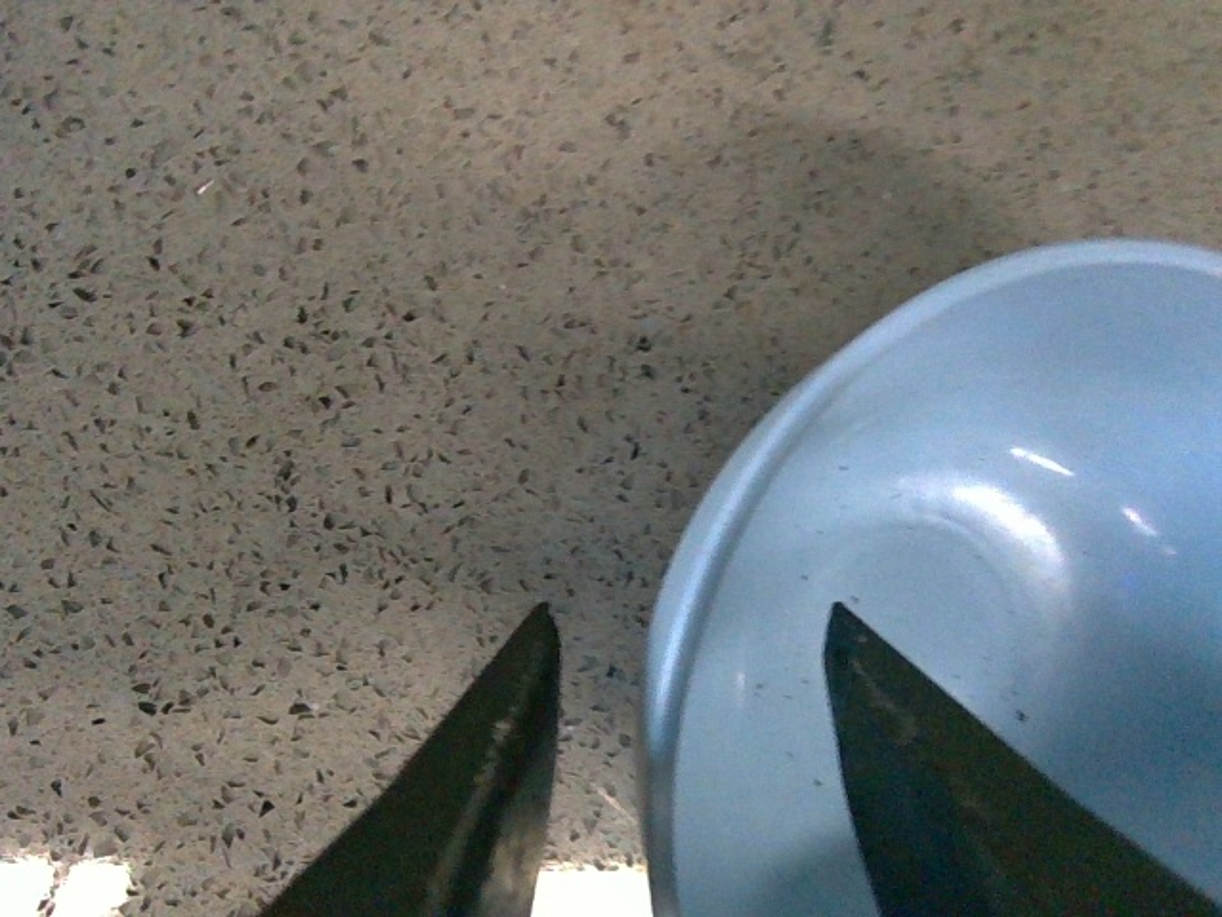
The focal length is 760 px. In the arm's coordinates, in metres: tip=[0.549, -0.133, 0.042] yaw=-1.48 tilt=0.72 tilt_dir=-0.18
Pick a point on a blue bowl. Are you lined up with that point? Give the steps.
Blue bowl: pixel (991, 556)
Going straight down, the gripper lands at: (611, 620)
Gap right in the picture ≈ 0.072 m
Gap up in the picture ≈ 0.012 m
Picture right, in the arm's axes = (cos(yaw), sin(yaw)) = (cos(-1.48), sin(-1.48)) = (0.091, -0.996)
Picture up, in the arm's axes = (-sin(yaw), cos(yaw)) = (0.996, 0.091)
Move = gap right × picture right + gap up × picture up = 0.072 × (0.091, -0.996) + 0.012 × (0.996, 0.091) = (0.019, -0.071) m
New position = tip + move = (0.549, -0.133) + (0.019, -0.071) = (0.568, -0.204) m
Length of the move = √(0.019² + (-0.071)²) = 0.073 m
Lined up (within 0.02 m)? 0.073 ≥ 0.02, so no
